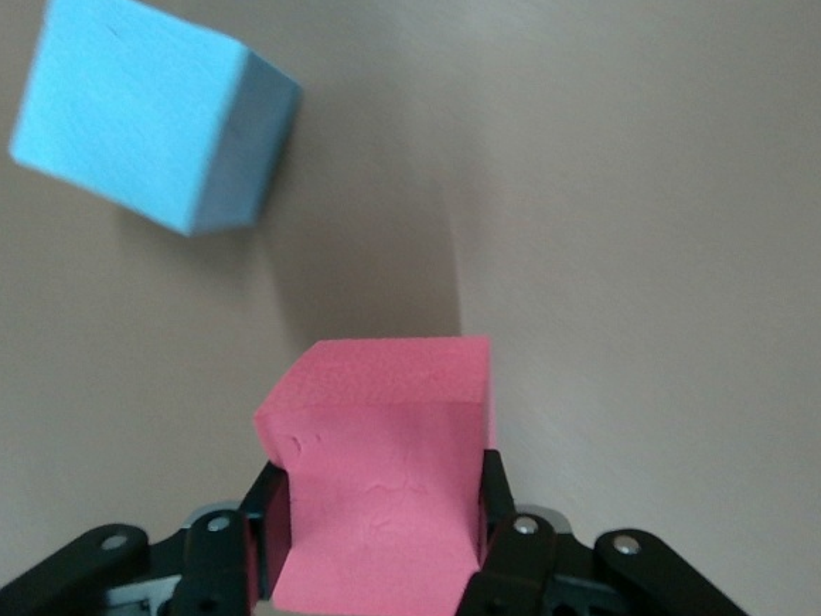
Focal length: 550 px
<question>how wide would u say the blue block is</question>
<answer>57 mm</answer>
